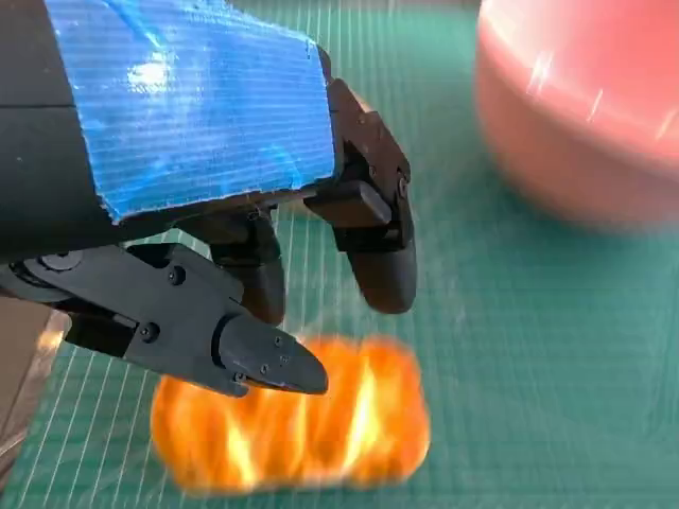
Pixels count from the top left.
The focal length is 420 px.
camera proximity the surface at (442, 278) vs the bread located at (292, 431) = bread located at (292, 431)
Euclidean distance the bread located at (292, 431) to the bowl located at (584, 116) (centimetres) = 18
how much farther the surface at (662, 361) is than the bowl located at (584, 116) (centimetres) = 4
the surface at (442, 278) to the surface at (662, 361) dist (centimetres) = 12
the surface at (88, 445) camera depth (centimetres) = 19
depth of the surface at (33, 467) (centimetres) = 18
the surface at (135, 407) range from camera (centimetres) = 20
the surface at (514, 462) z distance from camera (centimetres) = 19
